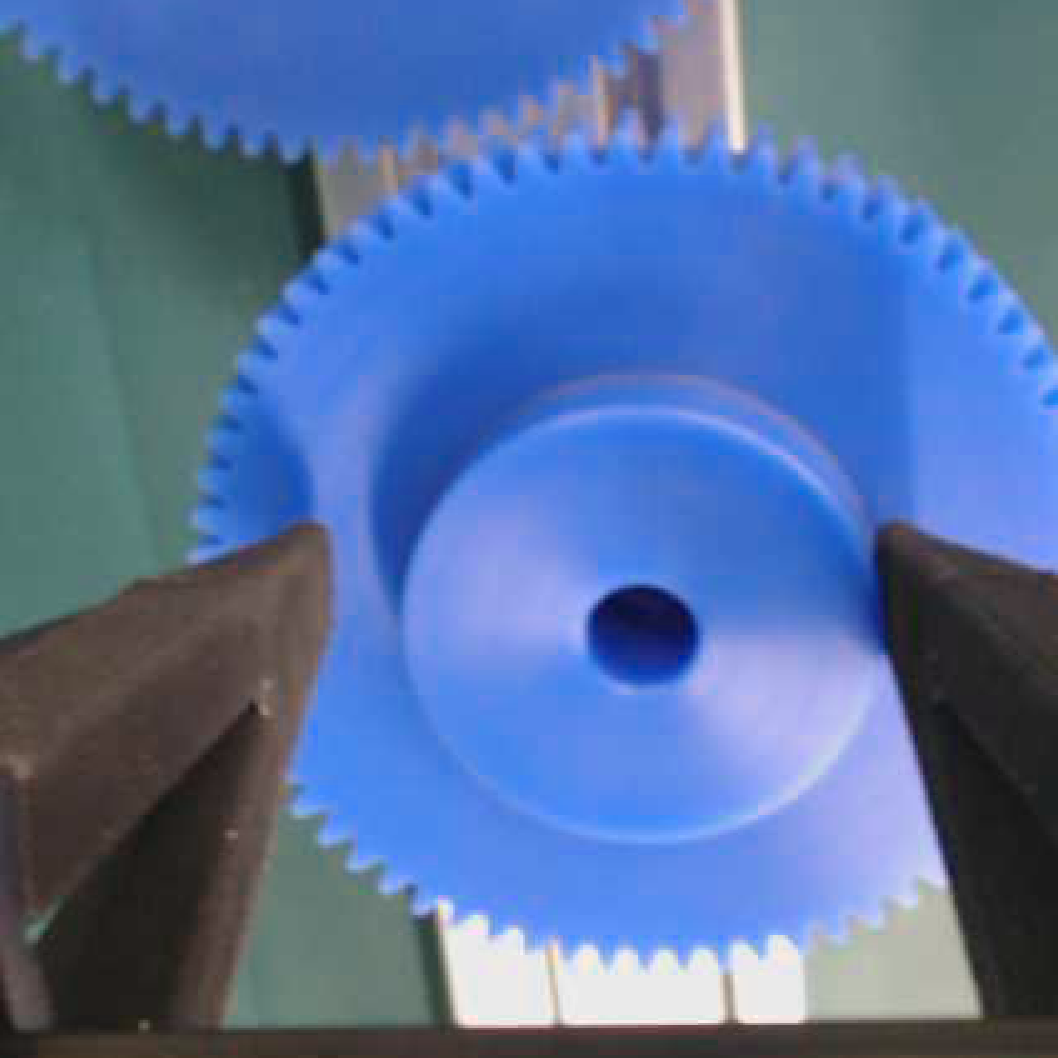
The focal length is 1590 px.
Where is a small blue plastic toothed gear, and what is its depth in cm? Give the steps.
Position in the image: (604, 406)
Edges: (258, 326), (891, 680)
Span in the image = √((891 - 258)² + (680 - 326)²) = 725 px
True span ≈ 6.9 cm
Depth = focal length × true span / span in the image = 1590 × 6.9 / 725 = 15.1 cm
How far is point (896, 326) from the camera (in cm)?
14.9
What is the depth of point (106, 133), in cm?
25.6
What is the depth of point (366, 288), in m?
0.147
